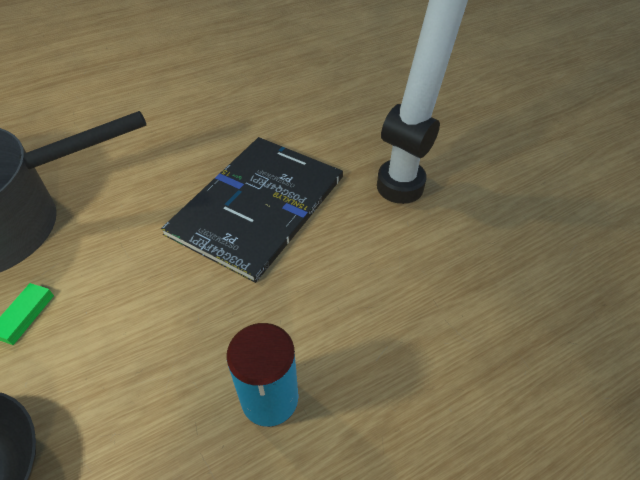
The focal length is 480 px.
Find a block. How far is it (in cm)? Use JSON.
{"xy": [23, 312], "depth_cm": 61.3}
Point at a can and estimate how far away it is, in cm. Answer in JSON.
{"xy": [264, 373], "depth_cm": 45.0}
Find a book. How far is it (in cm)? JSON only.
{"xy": [253, 207], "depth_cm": 73.4}
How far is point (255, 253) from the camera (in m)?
0.68
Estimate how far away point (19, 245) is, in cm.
66.9
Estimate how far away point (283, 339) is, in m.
0.47
